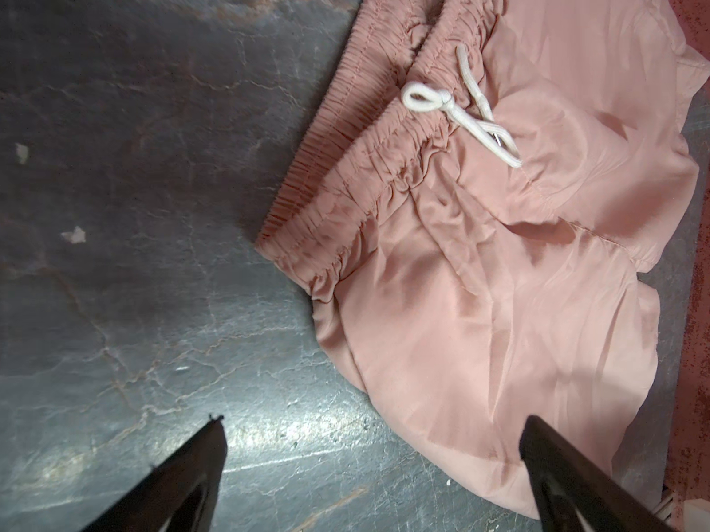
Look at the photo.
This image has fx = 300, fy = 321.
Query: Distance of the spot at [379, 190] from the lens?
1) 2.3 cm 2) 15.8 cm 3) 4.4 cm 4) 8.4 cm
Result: 2
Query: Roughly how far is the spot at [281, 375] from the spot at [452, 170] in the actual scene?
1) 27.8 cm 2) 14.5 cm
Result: 2
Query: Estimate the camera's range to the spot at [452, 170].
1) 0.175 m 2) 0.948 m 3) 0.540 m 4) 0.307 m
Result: 1
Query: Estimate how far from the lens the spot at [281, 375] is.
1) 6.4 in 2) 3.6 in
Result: 1
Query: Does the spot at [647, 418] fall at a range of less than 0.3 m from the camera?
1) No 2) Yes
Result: 1
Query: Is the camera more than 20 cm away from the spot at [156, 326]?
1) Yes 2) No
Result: 2
